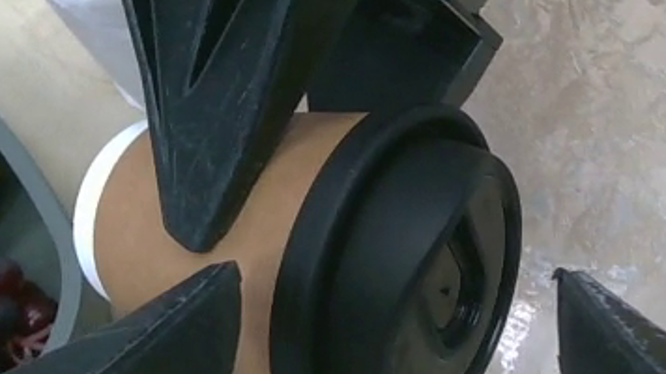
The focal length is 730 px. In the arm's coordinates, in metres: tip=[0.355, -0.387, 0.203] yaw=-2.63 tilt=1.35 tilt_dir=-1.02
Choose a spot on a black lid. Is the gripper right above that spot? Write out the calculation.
Black lid: at (401, 260)
Going straight down, the gripper lands at: (397, 291)
Gap right in the image ≈ 0.001 m
Gap up in the image ≈ 0.006 m
Image right, in the arm's axes = (cos(yaw), sin(yaw)) = (cos(-2.63), sin(-2.63)) = (-0.872, -0.490)
Image up, in the arm's axes = (-sin(yaw), cos(yaw)) = (0.490, -0.872)
Move = gap right * image right + gap up * image up = 0.001 * (-0.872, -0.490) + 0.006 * (0.490, -0.872) = (0.002, -0.006) m
New position = tip + move = (0.355, -0.387) + (0.002, -0.006) = (0.357, -0.393) m
Length of the move = sqrt(0.002^2 + (-0.006)^2) = 0.006 m
Lined up (within 0.02 m)? 0.006 < 0.02, so yes
